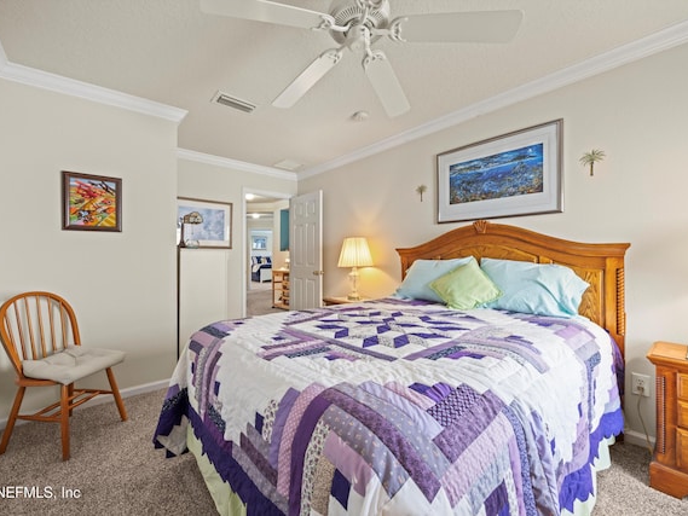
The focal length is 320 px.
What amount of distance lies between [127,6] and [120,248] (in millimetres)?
1709

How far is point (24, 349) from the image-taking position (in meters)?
2.05

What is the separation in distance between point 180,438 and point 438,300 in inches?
75.1

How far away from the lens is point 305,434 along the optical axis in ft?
2.93

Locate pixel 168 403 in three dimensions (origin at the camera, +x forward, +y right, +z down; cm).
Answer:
(169, -93, 77)

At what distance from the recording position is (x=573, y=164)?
2.32m

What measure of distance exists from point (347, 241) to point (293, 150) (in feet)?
4.22

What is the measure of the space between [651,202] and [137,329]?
3769 millimetres

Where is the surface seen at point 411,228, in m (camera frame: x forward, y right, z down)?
(3.36, 0.69, -0.30)

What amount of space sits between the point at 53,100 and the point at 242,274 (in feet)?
8.25

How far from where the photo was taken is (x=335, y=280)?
4.28 m

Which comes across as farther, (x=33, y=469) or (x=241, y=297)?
(x=241, y=297)

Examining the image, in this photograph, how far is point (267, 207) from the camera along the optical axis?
8.12 m

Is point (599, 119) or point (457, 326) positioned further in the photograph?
point (599, 119)

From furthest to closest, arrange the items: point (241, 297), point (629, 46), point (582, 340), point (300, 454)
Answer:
point (241, 297) → point (629, 46) → point (582, 340) → point (300, 454)

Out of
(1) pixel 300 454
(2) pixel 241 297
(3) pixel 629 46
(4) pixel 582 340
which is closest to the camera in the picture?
(1) pixel 300 454

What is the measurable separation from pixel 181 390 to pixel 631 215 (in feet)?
9.35

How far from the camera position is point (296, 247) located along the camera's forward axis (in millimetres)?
4737

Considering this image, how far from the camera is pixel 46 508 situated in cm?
144

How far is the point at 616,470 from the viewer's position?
1.79m

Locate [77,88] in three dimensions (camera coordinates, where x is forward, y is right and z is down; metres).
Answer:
(2.35, -1.99, -1.26)

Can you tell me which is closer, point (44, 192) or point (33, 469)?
point (33, 469)

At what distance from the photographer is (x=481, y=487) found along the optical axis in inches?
32.0
